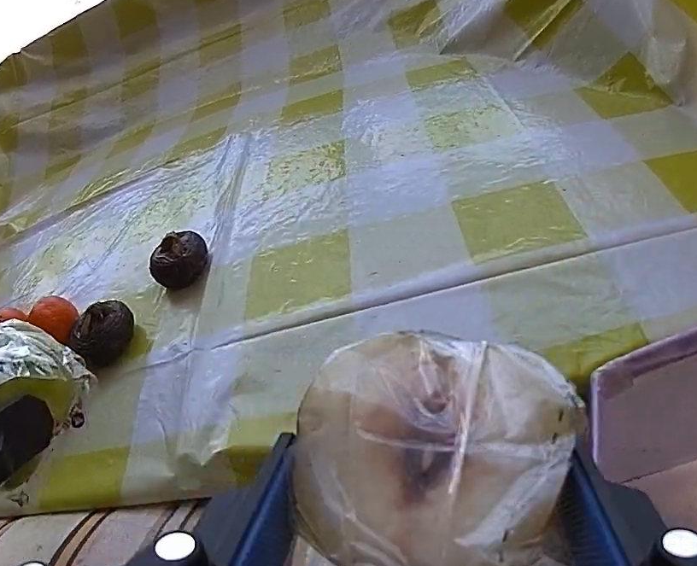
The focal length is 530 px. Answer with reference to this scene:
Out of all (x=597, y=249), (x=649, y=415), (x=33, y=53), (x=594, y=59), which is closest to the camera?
(x=649, y=415)

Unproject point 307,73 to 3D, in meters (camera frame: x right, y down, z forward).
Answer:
(-0.048, -0.215, 0.513)

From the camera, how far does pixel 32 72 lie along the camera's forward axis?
0.631 metres

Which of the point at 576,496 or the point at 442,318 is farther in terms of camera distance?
the point at 442,318

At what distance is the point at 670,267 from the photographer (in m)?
0.199

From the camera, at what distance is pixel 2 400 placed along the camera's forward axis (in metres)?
0.133

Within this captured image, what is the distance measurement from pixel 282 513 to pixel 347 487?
0.015 metres

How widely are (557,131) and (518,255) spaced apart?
12.2 centimetres

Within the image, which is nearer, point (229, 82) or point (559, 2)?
point (559, 2)

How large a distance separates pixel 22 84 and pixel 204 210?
541mm

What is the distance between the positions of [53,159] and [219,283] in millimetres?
476

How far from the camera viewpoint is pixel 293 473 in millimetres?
107

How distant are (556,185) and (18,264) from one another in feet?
1.482

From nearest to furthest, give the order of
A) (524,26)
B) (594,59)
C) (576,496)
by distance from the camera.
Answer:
1. (576,496)
2. (594,59)
3. (524,26)

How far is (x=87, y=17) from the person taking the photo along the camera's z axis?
1.994ft

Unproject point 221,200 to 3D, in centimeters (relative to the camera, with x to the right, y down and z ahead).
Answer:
(-9.0, -5.8, 36.1)

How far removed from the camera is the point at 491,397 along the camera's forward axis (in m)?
0.104

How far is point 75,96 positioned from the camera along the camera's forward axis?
0.623m

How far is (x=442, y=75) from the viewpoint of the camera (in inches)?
16.46

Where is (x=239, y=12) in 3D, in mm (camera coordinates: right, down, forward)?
(-150, -345, 605)

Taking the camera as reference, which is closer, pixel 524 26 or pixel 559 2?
pixel 559 2

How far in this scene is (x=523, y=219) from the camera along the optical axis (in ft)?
0.821

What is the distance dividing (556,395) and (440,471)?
0.096 feet
